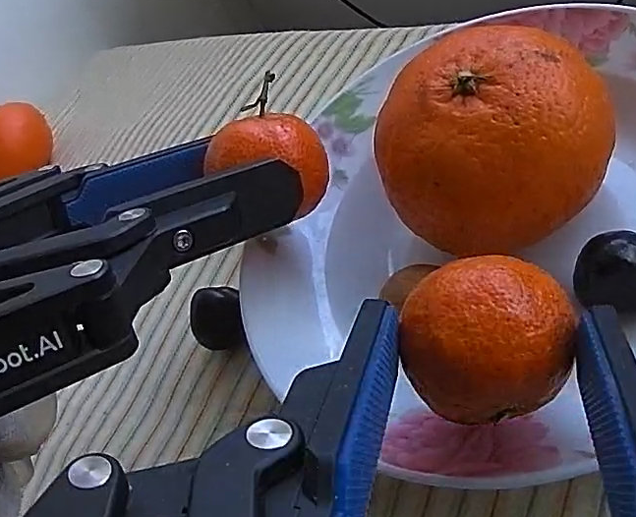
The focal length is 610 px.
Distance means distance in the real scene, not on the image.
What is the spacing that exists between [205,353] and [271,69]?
172 mm

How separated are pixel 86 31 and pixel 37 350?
0.503m

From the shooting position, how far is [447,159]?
152 millimetres

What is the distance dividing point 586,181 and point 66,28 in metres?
0.507

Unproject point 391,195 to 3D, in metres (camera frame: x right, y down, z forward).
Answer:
(0.021, -0.018, 0.174)

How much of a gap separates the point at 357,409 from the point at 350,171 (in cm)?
14.0

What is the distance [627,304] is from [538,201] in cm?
3.7

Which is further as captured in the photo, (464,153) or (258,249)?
(258,249)

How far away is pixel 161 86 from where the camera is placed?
39.6cm

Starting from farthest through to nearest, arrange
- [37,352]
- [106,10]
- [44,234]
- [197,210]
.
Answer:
1. [106,10]
2. [44,234]
3. [197,210]
4. [37,352]

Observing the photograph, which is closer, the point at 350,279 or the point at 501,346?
the point at 501,346

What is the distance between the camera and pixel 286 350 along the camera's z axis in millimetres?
175

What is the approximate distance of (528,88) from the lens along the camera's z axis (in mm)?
145

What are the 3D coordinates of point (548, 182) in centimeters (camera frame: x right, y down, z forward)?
(5.8, -1.9, 14.5)

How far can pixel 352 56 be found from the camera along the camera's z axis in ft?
0.995

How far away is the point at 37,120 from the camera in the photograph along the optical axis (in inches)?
15.69

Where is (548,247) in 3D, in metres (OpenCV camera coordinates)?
(0.071, -0.003, 0.179)

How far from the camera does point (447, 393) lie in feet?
0.378

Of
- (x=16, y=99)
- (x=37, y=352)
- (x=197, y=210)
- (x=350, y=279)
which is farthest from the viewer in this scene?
(x=16, y=99)

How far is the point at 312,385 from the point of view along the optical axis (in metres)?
0.098

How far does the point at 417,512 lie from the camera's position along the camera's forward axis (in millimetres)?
157

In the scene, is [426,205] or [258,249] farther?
[258,249]
